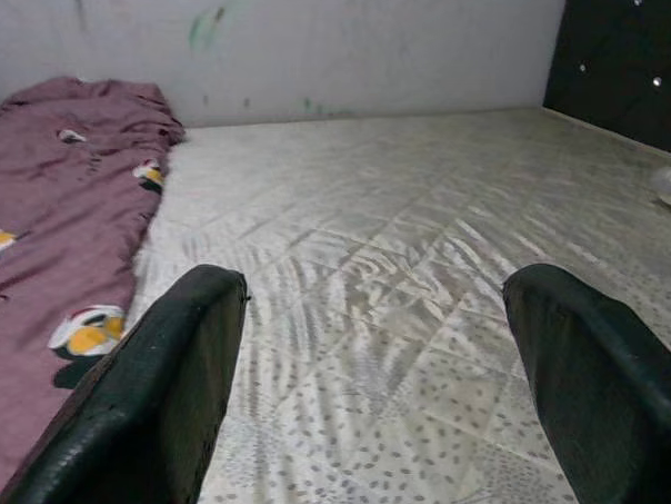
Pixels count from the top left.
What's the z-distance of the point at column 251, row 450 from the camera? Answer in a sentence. The depth is 42 cm.
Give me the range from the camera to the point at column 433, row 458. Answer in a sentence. I'd say 41 cm.
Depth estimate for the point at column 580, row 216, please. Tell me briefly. 83 cm, roughly.
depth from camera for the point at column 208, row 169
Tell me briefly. Around 103 cm.
